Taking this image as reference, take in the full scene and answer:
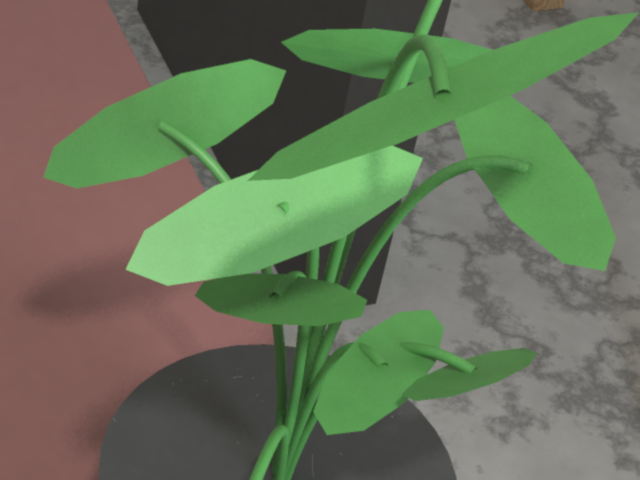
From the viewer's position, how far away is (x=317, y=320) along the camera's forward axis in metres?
0.47

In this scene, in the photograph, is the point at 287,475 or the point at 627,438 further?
the point at 627,438

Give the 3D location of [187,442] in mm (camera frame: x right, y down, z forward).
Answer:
(-52, 79, 641)

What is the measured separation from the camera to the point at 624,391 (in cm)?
175.1

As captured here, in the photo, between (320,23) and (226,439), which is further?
(320,23)

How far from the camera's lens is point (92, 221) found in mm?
917

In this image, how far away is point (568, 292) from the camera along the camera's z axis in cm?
185.6

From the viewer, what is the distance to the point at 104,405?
81.7cm

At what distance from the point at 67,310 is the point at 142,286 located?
4.5 centimetres

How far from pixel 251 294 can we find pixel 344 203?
47 mm

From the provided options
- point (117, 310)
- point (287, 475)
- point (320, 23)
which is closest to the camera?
point (287, 475)

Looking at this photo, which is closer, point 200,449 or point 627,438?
point 200,449

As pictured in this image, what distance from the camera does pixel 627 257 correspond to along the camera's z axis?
191.8cm

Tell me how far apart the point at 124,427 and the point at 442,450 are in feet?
0.42

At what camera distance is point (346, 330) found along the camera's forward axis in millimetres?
1754

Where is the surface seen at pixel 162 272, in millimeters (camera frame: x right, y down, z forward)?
(-45, 9, 465)

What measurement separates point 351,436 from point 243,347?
0.204ft

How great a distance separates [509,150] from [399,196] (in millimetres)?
41

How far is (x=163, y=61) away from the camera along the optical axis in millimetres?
2062

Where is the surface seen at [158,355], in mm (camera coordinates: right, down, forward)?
(-83, 60, 848)

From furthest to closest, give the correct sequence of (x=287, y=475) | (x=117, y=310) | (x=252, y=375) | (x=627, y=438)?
(x=627, y=438) → (x=117, y=310) → (x=252, y=375) → (x=287, y=475)

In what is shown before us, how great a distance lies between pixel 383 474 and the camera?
2.114ft

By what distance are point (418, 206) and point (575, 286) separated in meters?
0.21
